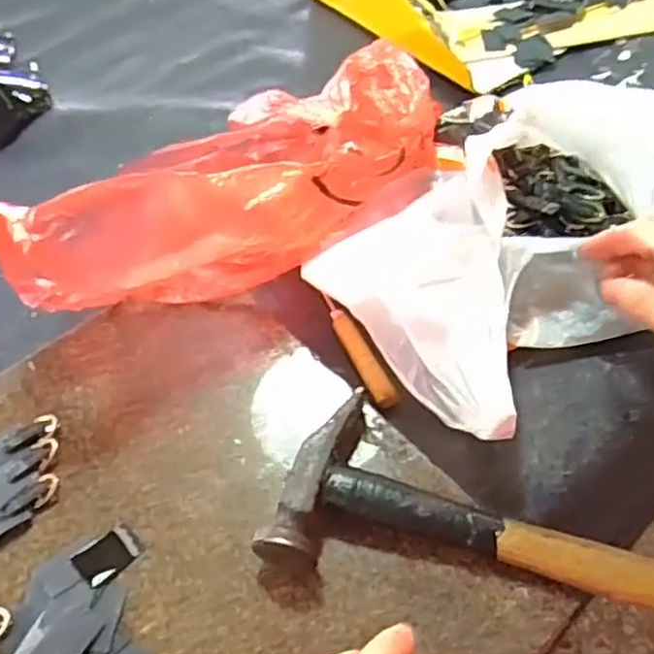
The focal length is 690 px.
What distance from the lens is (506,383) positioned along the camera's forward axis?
0.328m

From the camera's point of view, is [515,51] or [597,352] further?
[515,51]

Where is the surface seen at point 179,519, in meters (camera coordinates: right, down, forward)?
(-0.070, 0.093, 0.337)

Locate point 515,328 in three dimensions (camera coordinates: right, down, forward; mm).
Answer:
(110, 1, 394)

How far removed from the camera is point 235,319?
409 millimetres

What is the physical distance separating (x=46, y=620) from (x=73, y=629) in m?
0.013

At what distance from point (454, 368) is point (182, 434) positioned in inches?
5.70

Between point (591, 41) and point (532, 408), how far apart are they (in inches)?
15.08

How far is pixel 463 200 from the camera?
1.264 ft

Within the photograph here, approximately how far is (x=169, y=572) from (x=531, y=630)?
0.539 feet

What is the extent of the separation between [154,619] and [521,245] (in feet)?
0.870

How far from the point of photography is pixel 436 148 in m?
0.451

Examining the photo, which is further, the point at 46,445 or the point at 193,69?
the point at 193,69

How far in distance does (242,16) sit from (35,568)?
0.548m

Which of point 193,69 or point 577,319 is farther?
point 193,69

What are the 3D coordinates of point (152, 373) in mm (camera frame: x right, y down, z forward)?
(-95, 26, 390)

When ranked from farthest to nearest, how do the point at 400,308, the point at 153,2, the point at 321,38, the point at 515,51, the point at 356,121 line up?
the point at 153,2, the point at 321,38, the point at 515,51, the point at 356,121, the point at 400,308

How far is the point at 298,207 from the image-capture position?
37.6 cm

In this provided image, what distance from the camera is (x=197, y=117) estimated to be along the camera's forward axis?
578 millimetres

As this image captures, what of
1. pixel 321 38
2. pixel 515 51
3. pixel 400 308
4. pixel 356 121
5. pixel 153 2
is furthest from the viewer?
pixel 153 2

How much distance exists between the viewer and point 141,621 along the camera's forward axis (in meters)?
0.309

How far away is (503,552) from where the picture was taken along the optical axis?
0.992 feet

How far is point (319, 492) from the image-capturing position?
31.7 centimetres
